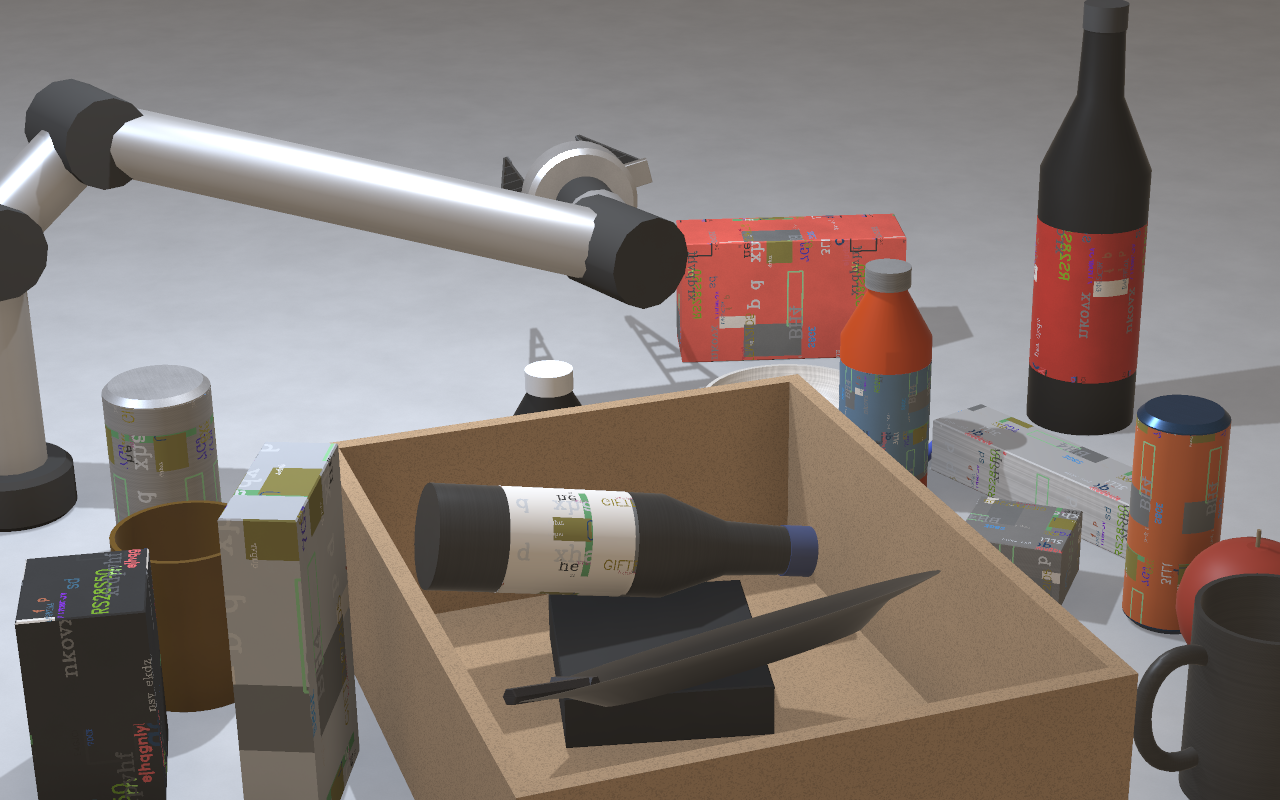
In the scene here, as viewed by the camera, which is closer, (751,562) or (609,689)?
(609,689)

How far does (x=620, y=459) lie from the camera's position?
136.0cm

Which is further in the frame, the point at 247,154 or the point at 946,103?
the point at 946,103

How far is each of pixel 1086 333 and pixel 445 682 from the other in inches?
26.59

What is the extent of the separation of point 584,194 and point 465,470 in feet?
0.835

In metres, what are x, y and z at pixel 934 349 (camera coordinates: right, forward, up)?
(0.230, 1.758, 0.039)

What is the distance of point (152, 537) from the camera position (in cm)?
129.3

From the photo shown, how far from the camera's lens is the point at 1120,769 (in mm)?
1060

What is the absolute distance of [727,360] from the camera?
1739mm

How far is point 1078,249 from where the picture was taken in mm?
1548

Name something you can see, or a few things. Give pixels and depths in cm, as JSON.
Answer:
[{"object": "can", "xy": [1172, 502], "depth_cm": 129.1}]

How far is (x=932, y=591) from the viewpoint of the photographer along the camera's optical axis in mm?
1224

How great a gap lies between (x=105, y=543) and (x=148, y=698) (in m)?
0.331

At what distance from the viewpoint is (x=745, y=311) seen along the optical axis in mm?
1725

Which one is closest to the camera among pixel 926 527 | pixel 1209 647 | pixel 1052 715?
pixel 1052 715

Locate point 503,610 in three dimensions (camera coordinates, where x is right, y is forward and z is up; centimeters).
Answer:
(-8.2, 135.9, -12.7)

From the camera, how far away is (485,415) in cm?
164.7

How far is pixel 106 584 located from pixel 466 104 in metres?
1.367
